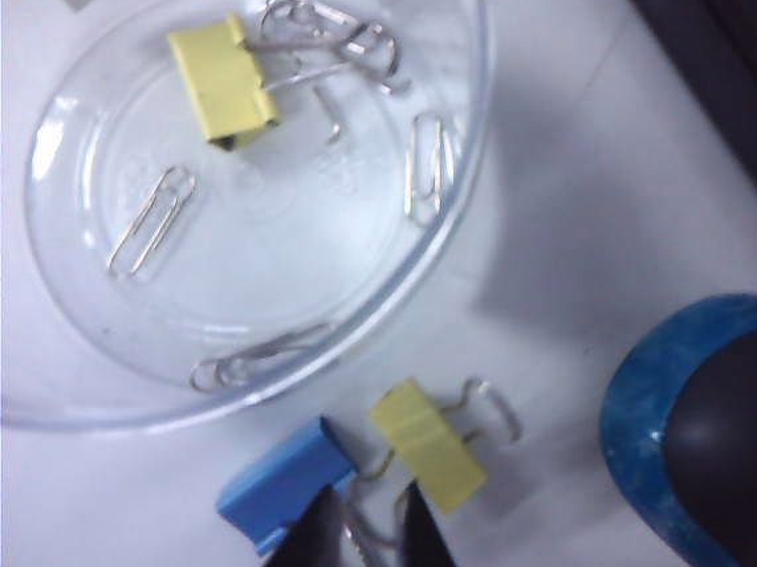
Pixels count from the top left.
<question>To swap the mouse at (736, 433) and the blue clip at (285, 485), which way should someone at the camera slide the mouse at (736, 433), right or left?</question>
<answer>left</answer>
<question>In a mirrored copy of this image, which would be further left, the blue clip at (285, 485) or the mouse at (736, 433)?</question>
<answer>the mouse</answer>
